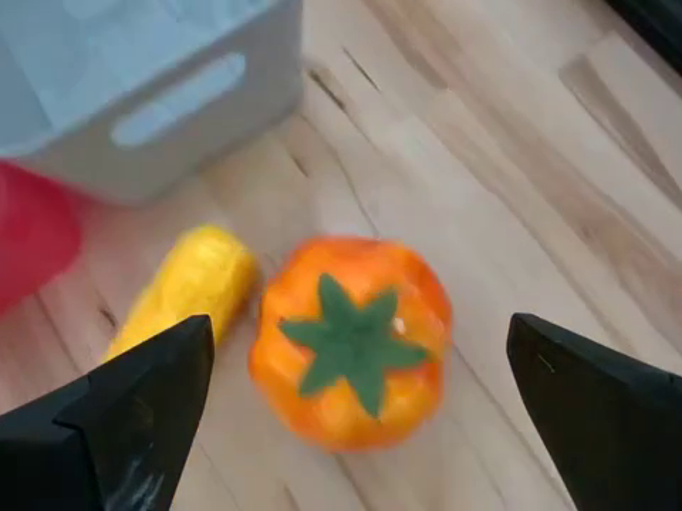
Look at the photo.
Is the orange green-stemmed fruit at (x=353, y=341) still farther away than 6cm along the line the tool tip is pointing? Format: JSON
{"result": false}
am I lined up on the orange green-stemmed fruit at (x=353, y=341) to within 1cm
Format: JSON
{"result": false}
